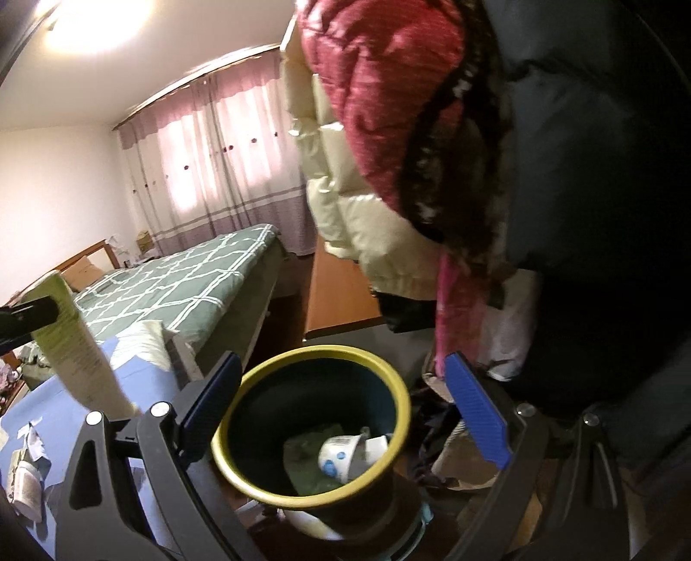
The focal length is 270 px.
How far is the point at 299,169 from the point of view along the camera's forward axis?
9.368ft

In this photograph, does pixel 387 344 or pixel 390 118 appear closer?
pixel 390 118

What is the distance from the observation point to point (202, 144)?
264.3cm

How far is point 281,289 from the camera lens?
8.736 feet

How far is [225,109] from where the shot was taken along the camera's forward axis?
2491 mm

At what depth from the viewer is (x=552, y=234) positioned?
0.11 m

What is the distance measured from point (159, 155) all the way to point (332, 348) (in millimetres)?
3745

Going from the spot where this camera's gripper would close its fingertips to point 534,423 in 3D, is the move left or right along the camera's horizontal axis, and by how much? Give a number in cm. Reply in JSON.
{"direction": "right", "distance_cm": 5.7}

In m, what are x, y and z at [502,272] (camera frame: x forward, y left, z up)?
(0.195, -0.135, 0.009)

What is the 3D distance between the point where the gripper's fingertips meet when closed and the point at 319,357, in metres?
0.27

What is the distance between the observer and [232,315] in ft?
3.85

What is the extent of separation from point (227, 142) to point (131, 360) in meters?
3.13

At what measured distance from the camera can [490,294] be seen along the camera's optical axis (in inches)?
8.32

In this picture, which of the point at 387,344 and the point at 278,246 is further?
the point at 278,246

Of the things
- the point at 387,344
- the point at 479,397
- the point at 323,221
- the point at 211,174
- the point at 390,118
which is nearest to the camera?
the point at 479,397

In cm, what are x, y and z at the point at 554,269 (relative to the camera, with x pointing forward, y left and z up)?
(12.2, -12.8, 0.8)

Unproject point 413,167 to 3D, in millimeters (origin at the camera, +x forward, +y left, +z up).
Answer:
(191, -56, 92)

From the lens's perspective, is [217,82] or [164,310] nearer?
[164,310]

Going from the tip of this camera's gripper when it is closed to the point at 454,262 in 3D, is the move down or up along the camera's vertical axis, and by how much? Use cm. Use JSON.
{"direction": "up", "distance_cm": 5.4}

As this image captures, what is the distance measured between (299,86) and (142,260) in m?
3.79

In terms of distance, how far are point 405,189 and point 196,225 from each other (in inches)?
137.21

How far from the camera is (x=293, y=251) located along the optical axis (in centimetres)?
314.6

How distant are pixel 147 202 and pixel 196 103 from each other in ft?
4.85

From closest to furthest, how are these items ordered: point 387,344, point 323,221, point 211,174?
point 323,221 < point 387,344 < point 211,174

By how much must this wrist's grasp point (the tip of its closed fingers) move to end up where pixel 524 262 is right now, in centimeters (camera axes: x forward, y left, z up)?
(1.3, -11.6, 5.0)

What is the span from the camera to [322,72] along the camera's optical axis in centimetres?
19.2

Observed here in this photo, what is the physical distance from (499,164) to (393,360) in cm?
61.1
